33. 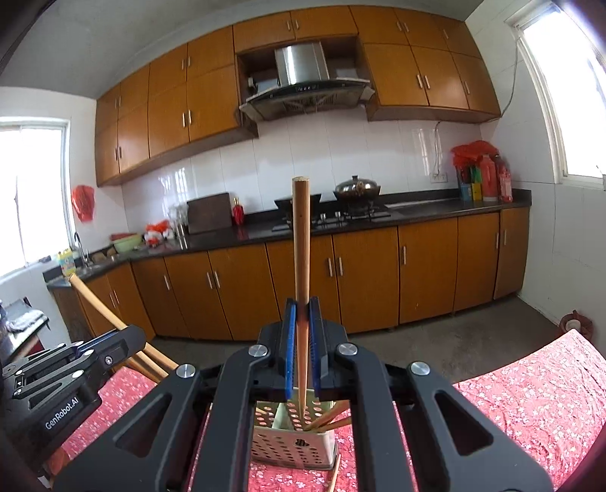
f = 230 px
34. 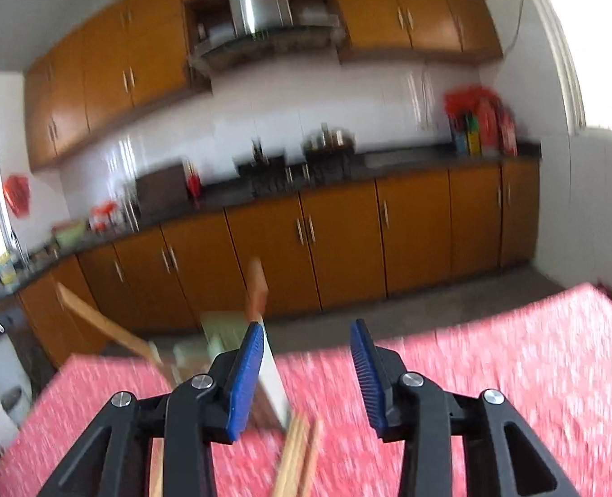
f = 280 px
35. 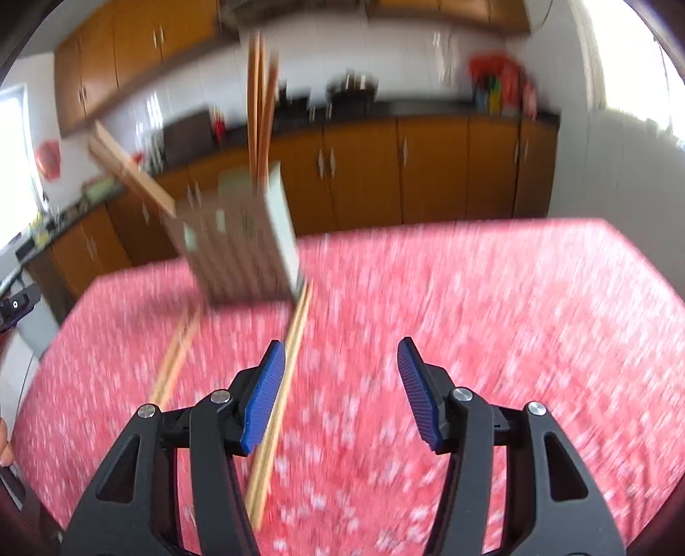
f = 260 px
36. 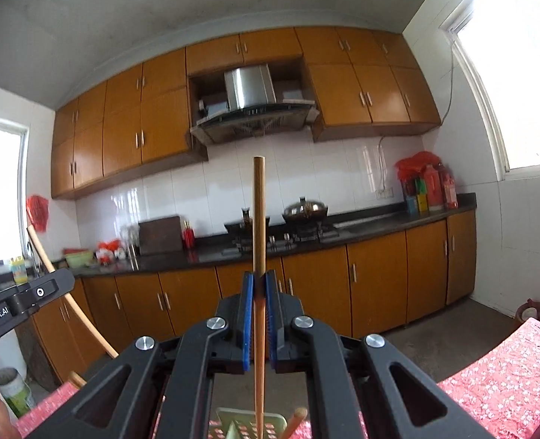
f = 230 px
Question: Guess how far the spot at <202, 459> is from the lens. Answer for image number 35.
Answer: 0.05 m.

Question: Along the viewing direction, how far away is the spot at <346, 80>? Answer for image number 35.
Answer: 1.13 m.

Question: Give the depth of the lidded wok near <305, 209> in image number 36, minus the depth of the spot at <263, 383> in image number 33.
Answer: 1.34 m.

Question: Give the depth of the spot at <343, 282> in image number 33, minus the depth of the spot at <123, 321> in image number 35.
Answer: 0.99 m.

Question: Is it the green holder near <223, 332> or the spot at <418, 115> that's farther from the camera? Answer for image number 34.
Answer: The spot at <418, 115>.

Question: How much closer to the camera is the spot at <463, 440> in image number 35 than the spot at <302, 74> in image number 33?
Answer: 1.20 m.

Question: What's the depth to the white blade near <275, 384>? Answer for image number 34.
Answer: 0.29 m.

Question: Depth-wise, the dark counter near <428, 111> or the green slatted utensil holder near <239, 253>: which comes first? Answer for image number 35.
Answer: The green slatted utensil holder.

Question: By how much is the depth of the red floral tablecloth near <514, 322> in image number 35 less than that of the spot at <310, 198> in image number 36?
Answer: 1.53 m.

